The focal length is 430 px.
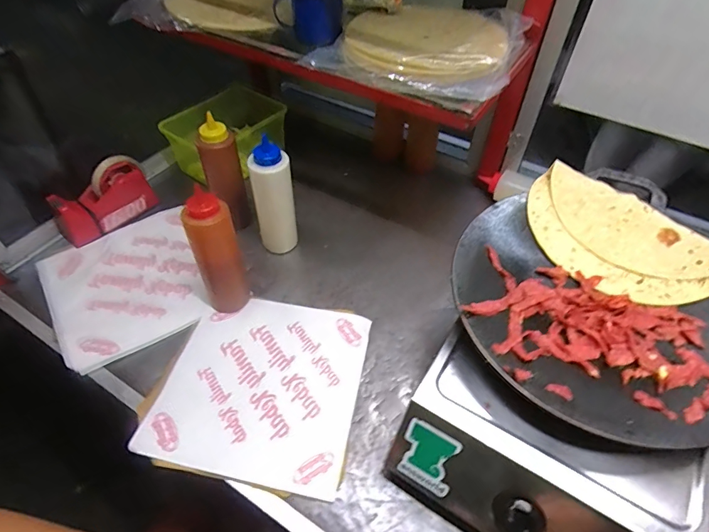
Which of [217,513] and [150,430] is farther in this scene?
[217,513]

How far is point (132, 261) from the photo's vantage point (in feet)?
2.407

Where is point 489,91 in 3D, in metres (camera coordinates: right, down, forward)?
(0.157, -0.203, 0.504)

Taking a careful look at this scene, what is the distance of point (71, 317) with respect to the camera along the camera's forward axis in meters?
0.655

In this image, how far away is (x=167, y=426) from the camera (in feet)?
1.761

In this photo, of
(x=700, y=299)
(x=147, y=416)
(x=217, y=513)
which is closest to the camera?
(x=700, y=299)

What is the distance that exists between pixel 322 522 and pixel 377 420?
5.19 inches

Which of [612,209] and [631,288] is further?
[612,209]

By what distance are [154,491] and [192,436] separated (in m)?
0.320

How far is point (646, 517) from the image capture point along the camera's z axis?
15.27 inches

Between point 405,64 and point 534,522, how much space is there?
0.516m

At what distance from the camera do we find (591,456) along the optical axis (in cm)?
42.8

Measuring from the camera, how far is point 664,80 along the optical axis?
0.639 meters

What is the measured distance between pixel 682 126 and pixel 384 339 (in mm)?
554

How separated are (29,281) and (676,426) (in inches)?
34.76

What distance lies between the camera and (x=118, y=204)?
0.787 metres

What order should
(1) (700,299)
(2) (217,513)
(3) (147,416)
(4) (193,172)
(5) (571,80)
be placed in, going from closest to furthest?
1. (1) (700,299)
2. (3) (147,416)
3. (5) (571,80)
4. (2) (217,513)
5. (4) (193,172)

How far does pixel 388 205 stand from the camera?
37.67 inches

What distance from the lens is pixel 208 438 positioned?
1.742ft

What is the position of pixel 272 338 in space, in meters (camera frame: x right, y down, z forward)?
(-0.119, 0.106, 0.633)

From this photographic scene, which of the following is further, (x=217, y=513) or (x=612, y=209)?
(x=217, y=513)

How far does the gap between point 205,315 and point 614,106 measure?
725 mm

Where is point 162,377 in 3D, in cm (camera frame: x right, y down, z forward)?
(-26.1, 15.3, 59.2)
